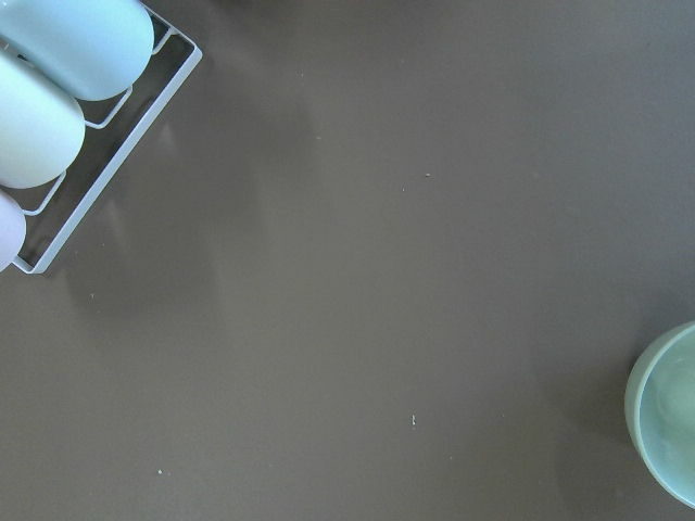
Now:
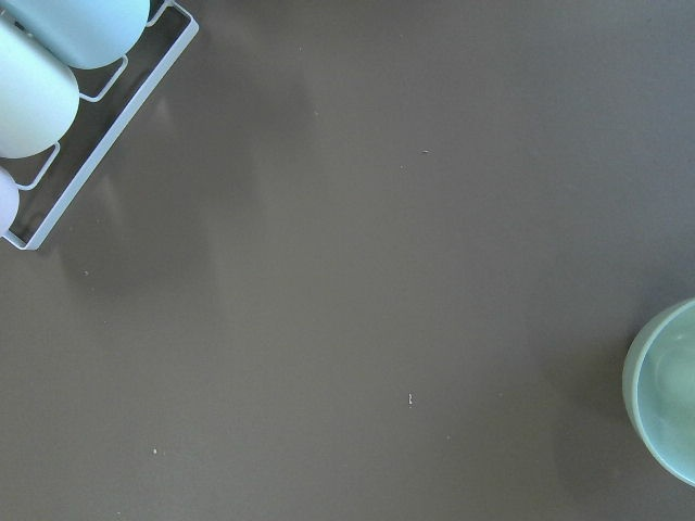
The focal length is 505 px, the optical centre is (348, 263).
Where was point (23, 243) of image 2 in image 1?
[30, 267]
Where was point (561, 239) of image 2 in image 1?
[562, 261]
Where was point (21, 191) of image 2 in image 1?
[27, 217]
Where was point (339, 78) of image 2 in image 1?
[340, 103]
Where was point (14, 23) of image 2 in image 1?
[17, 56]
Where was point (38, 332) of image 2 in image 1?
[45, 355]
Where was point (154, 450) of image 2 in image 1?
[160, 471]
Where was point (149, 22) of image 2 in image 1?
[154, 50]
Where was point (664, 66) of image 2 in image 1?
[663, 89]
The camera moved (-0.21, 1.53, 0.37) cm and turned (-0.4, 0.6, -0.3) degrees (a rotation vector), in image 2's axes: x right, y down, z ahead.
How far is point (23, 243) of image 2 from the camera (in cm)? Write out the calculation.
Same point in image 1: (30, 267)
Lens distortion: small
Corrected for the turn = (30, 267) rotated by (0.4, -0.6, 0.3) degrees = (23, 262)
Disparity in y = 262 − 243 = 19 px
Pixels from centre = 262 − 263 = -1 px
Depth = (focal length × move down − pixels from centre × move ahead) / disparity = (505 × 1.53 − (-1) × 0.37) / 19 = (772.65 − (-0.37)) / 19 = 773.02 / 19 = 40.7 cm
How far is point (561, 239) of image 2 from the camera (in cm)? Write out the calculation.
Same point in image 1: (562, 261)
Lens distortion: small
Corrected for the turn = (562, 261) rotated by (0.4, -0.6, 0.3) degrees = (556, 259)
Disparity in y = 259 − 239 = 20 px
Pixels from centre = 259 − 263 = -4 px
Depth = (focal length × move down − pixels from centre × move ahead) / disparity = (505 × 1.53 − (-4) × 0.37) / 20 = (772.65 − (-1.48)) / 20 = 774.13 / 20 = 38.7 cm
